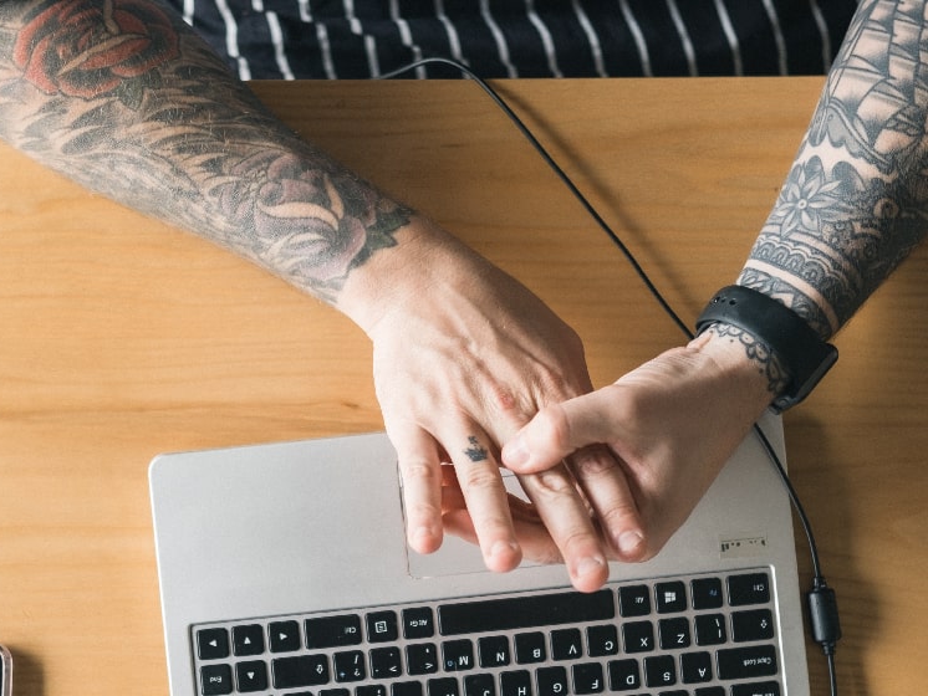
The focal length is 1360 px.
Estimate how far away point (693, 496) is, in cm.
77.9
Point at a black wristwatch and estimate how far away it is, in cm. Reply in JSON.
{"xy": [775, 337], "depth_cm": 80.7}
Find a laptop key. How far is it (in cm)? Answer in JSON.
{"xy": [526, 612], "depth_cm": 78.8}
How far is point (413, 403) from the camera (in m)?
0.792
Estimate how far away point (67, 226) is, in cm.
82.8
